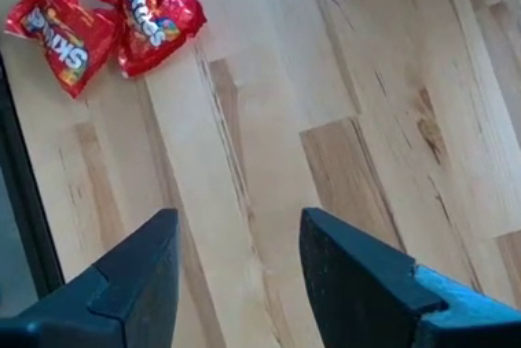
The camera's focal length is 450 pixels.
1. From the wrist camera view, is the shiny red candy packet located at (162, 13) on the gripper's left side?
Yes
2. From the wrist camera's point of view, how high or low is the shiny red candy packet located at (162, 13) relative to the gripper's aim? No need to be exact. Tell me briefly.
Moving 0.04 m up aligns it.
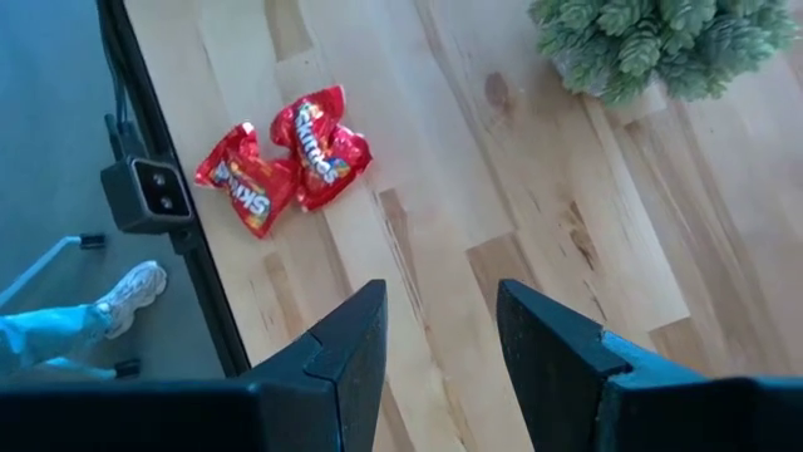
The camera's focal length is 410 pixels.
3. From the wrist camera view, is the shiny red candy packet located at (330, 150) on the gripper's left side?
Yes
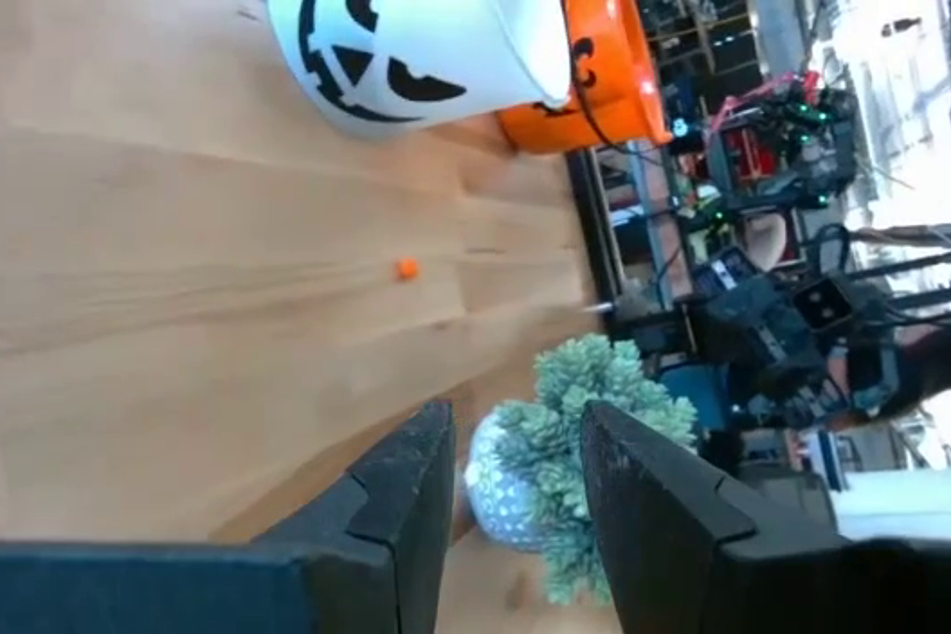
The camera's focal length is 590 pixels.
4. From the wrist camera view, is the white bucket located at (404, 63) on the gripper's left side?
Yes
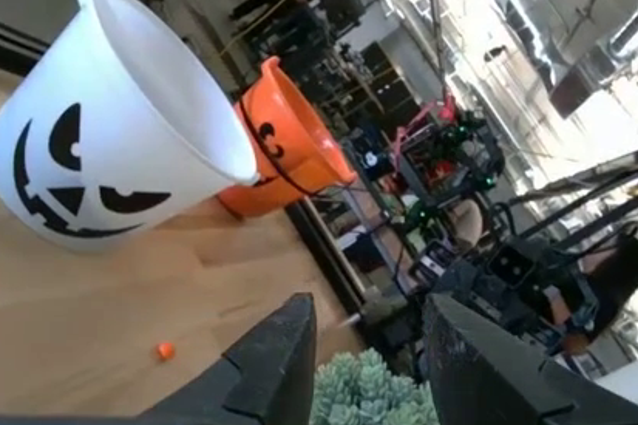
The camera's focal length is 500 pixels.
5. From the wrist camera view, is the white bucket located at (115, 144) on the gripper's left side?
Yes
